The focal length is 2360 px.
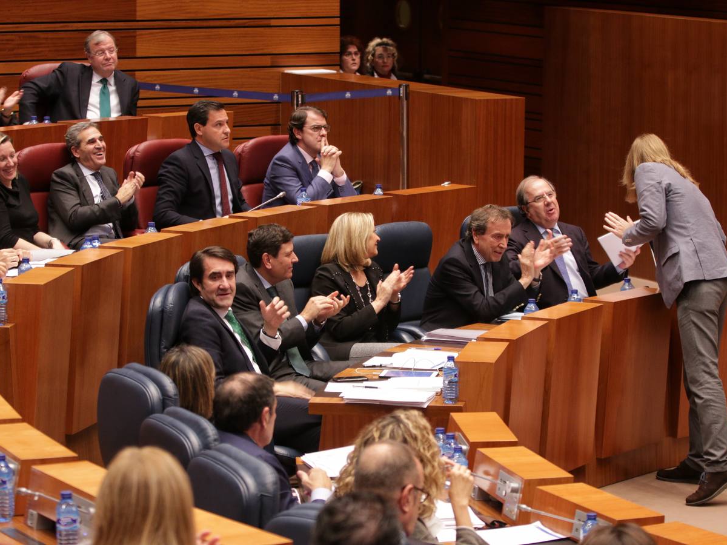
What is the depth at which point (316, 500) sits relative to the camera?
5703 mm

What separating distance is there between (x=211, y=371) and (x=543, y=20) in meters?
13.0

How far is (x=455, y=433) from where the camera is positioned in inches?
265

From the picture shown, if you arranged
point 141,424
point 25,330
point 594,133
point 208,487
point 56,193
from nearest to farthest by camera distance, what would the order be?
point 208,487 < point 141,424 < point 25,330 < point 56,193 < point 594,133

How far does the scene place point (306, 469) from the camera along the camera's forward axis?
6.72m

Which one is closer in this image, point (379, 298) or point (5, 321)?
point (5, 321)

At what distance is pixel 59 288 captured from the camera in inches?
321

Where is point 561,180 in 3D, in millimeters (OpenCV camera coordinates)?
(1592, -741, 18962)

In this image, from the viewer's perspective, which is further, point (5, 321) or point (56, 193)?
point (56, 193)

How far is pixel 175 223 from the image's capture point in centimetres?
1150

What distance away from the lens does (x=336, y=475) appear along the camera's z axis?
6.47 m

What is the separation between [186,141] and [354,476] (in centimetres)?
801

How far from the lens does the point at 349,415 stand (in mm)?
7816

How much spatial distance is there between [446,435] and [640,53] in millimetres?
10574

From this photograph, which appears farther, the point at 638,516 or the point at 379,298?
the point at 379,298

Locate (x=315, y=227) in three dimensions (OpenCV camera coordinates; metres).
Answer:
(-0.22, -0.21, 10.95)

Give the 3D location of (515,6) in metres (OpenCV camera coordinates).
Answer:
(1.27, -2.22, 19.71)

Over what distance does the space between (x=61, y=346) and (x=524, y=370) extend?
5.34 feet

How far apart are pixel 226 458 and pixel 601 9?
1366cm

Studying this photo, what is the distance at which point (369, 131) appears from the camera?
52.8 ft

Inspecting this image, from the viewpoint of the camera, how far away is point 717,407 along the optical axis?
9648mm

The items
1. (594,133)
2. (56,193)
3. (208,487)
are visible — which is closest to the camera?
(208,487)

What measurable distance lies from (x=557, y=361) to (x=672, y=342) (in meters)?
1.63
